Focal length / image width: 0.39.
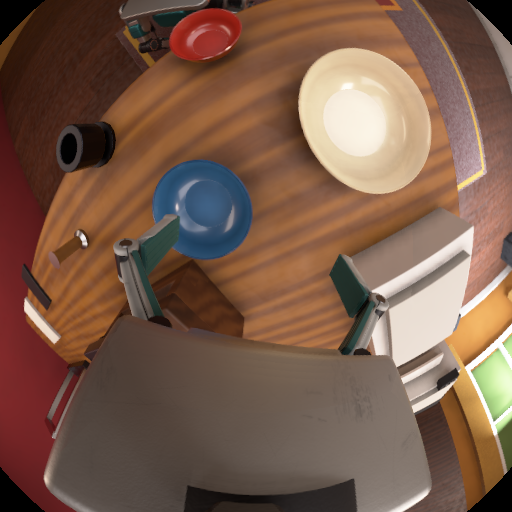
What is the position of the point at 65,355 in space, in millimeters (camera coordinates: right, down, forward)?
(-1158, 605, 706)

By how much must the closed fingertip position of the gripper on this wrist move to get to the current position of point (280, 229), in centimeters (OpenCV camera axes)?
(3.3, -3.1, 11.9)

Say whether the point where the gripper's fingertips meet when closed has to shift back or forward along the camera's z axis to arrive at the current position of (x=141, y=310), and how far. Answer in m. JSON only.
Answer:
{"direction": "back", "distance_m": 0.095}

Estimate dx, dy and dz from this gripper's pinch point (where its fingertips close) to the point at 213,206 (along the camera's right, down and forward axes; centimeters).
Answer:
(-6.2, -6.1, 9.7)

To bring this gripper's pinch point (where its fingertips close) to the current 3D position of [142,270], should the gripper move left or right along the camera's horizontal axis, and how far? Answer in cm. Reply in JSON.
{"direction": "left", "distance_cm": 6.1}

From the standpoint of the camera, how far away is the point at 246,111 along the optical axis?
0.209 m

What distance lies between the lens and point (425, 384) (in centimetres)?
37.0

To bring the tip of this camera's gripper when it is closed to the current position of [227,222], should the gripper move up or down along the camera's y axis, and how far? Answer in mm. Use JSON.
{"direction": "up", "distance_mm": 39}

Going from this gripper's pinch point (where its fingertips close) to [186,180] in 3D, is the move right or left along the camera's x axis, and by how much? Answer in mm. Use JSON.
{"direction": "left", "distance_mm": 97}

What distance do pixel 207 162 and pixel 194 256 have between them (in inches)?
4.90

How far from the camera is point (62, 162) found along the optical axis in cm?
16.7

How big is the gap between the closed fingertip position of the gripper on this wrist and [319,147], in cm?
15.0

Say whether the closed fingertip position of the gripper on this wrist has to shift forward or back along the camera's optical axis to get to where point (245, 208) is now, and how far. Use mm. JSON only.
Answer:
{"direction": "forward", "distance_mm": 79}

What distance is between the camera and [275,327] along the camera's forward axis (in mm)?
400

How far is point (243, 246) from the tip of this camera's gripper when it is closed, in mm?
137

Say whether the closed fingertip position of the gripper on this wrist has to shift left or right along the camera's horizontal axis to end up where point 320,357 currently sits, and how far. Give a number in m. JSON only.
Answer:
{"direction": "right", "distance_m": 0.016}

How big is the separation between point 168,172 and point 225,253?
125 millimetres

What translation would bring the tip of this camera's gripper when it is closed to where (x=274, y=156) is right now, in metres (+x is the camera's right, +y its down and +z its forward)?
(0.021, -0.122, 0.067)

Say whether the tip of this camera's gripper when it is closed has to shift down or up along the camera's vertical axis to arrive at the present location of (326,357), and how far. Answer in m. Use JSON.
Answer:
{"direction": "down", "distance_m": 0.039}

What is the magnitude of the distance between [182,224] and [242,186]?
0.116m
